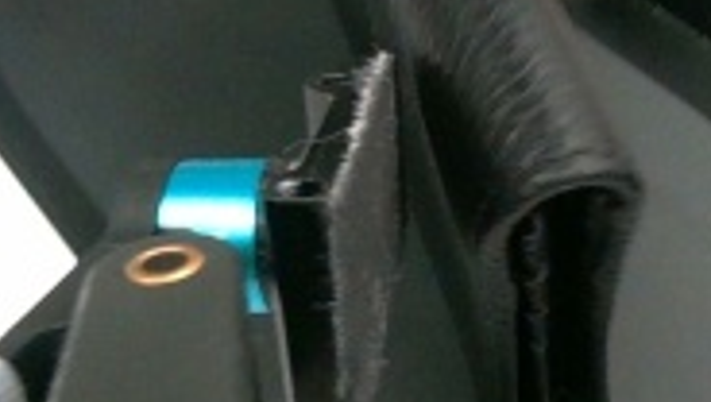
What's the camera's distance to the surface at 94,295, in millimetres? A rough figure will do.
73 mm.

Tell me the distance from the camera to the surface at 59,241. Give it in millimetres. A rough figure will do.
187 mm.

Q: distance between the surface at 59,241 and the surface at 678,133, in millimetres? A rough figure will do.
140 mm.

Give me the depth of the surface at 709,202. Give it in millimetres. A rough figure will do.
183 mm.

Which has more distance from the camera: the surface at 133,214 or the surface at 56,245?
The surface at 56,245.

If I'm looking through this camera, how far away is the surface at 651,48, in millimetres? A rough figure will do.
209 mm.

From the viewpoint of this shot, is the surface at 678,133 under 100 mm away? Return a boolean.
False

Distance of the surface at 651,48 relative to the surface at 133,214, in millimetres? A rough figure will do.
162 mm.

